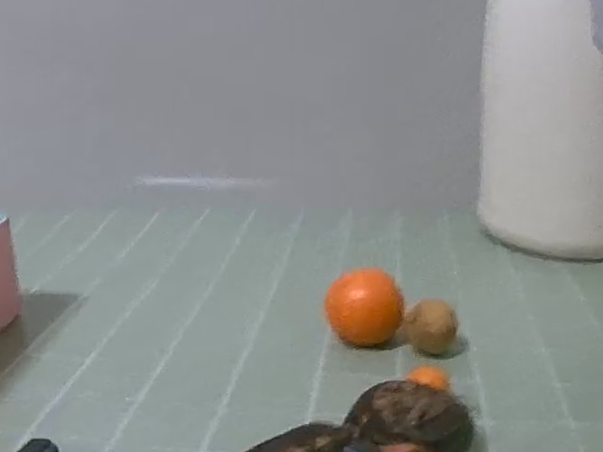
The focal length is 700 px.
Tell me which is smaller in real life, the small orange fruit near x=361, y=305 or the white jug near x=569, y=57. small orange fruit
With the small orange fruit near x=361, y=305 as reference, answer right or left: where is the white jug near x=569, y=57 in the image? right
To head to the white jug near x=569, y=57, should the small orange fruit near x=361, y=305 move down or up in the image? up
